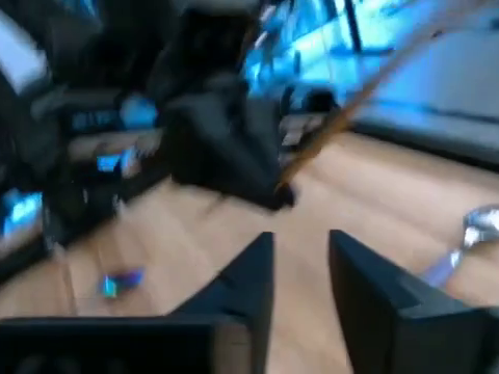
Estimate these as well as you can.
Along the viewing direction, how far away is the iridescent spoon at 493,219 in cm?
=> The distance between the lens and the iridescent spoon at 493,219 is 28.1 cm.
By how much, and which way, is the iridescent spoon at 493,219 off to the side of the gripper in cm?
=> The TCP must translate sideways to align with the iridescent spoon at 493,219, by 17.7 cm to the right.
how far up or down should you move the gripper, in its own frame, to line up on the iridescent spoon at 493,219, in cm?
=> The up/down offset of the iridescent spoon at 493,219 from the tool axis, in the tool frame, is 6.8 cm down.
